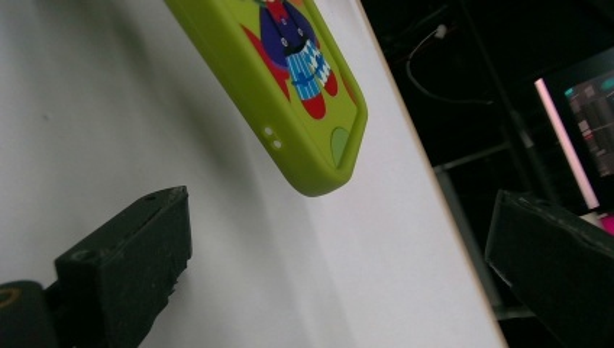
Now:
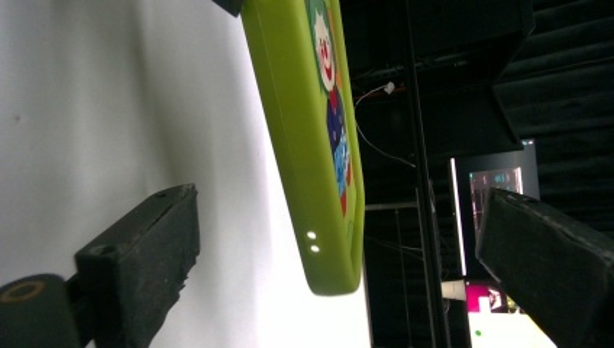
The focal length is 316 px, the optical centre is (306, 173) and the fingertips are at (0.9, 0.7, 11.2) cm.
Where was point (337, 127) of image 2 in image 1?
[293, 36]
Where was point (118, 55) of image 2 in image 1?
[107, 41]
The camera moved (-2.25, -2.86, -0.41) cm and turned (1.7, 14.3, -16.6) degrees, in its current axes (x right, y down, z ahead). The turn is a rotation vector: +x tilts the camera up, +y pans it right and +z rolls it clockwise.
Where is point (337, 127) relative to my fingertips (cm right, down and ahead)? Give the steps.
Match in image 1: (293, 36)
Lens distortion: small
With the camera's turn undone = (293, 36) rotated by (-1.7, -14.3, 16.6) degrees = (253, 34)
Parallax in y = 34 − 127 = -93 px
Pixels from centre = 34 − 173 = -139 px
Depth = (focal length × move down − pixels from centre × move ahead) ÷ parallax = (316 × (-2.86) − (-139) × (-0.41)) ÷ (-93) = (-903.76 − 56.99) ÷ (-93) = -960.75 ÷ (-93) = 10.3 cm
Right of the camera = (x − centre x) × depth ÷ focal length = (337 − 306) × 10.3 ÷ 316 = 1.0 cm
Down from the camera = (y − centre y) × depth ÷ focal length = (127 − 173) × 10.3 ÷ 316 = -1.5 cm
Offset = (right, down, depth) − fingertips = (1.0, -1.5, 10.3) − (0.9, 0.7, 11.2) = (0.1, -2.2, -0.9) cm
If I closed now, would that point be between the fingertips? no
